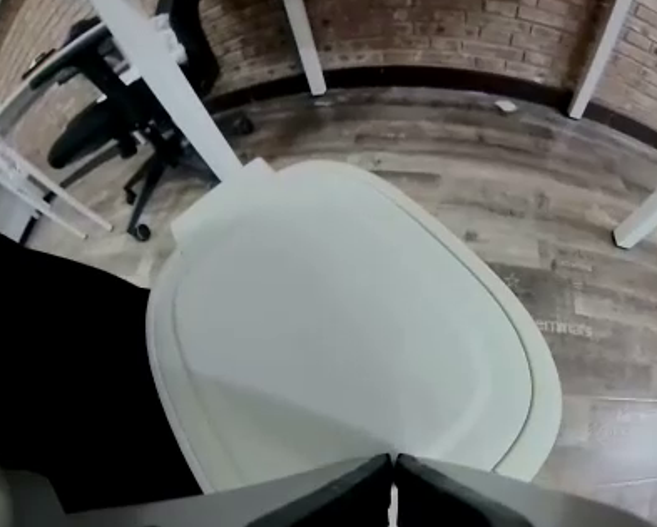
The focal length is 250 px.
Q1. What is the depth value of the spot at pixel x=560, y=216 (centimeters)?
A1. About 54.0 cm.

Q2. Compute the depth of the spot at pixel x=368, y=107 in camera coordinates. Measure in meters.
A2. Approximately 0.995 m.

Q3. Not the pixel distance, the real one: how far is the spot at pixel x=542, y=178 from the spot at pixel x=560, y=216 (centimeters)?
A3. Approximately 16.0 cm.

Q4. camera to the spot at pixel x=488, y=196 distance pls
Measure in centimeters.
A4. That's 63.0 cm.

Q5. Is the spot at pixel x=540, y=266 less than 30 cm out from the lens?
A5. No.

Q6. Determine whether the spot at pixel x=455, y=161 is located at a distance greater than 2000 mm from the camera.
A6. No.

